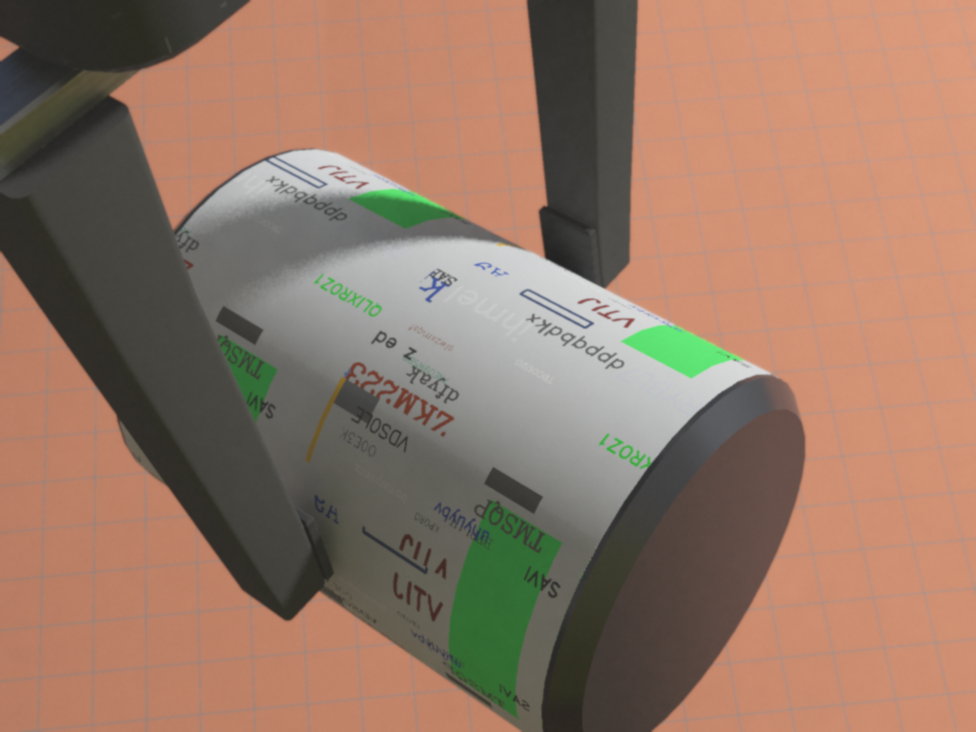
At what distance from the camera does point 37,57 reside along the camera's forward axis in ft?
0.590

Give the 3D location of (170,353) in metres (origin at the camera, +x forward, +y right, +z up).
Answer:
(0.208, -0.042, 0.002)

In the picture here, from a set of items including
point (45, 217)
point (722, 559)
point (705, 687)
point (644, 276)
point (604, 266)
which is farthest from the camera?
point (644, 276)

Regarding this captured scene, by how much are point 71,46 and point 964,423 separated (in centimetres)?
50.5

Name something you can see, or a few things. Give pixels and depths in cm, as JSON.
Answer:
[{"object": "can", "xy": [495, 443], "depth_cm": 25.0}]

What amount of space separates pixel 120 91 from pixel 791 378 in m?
0.309

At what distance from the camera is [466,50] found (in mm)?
696

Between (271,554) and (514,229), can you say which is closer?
(271,554)

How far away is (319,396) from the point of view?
0.265 metres

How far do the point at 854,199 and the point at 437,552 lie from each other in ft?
1.480

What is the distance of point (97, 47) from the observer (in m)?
0.170

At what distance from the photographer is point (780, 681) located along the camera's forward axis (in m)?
0.570

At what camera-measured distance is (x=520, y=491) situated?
0.246 meters

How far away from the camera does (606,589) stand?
24.0 centimetres

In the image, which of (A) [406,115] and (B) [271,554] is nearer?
(B) [271,554]

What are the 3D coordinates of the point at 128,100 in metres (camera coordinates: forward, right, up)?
(0.682, -0.154, 0.114)

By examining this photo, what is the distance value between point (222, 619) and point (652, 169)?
257 millimetres

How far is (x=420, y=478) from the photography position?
0.254m
